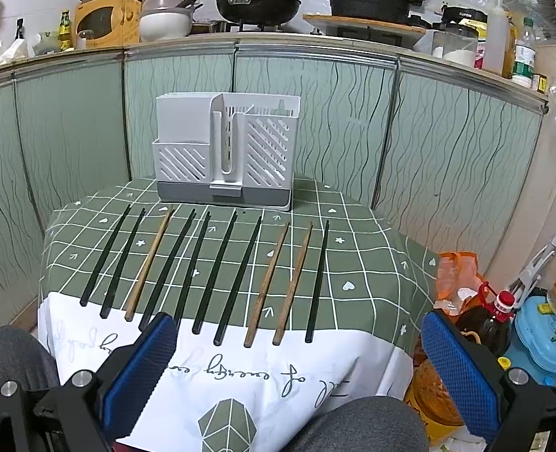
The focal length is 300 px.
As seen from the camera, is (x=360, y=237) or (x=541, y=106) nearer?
(x=360, y=237)

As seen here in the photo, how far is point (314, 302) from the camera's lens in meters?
0.336

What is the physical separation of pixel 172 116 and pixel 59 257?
0.942ft

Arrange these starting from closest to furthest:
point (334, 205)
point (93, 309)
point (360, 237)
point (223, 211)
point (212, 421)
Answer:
1. point (212, 421)
2. point (93, 309)
3. point (360, 237)
4. point (223, 211)
5. point (334, 205)

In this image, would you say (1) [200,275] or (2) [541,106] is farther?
(2) [541,106]

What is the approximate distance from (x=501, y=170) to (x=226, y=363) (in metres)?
0.826

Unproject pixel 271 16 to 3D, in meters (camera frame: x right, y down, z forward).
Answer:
(-0.037, -0.758, 0.904)

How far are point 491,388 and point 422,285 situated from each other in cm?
40.4

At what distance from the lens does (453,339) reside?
0.083m

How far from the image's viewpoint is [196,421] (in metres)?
0.202

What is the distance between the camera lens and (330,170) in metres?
0.844

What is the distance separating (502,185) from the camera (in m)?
0.676

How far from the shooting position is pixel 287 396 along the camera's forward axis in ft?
0.774

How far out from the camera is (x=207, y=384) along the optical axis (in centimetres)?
23.4

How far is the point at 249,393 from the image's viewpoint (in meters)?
0.231

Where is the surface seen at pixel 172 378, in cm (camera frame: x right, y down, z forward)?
(-9.7, 13.5, 23.5)

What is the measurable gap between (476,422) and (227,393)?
21.6cm

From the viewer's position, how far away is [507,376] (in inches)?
2.29

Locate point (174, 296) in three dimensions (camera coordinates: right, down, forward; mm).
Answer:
(-120, 80, 329)

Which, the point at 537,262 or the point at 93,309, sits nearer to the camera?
the point at 93,309

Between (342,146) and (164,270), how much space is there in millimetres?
608

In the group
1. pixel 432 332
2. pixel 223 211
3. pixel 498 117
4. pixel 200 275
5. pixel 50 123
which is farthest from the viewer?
pixel 50 123

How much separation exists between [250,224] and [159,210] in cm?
16.5
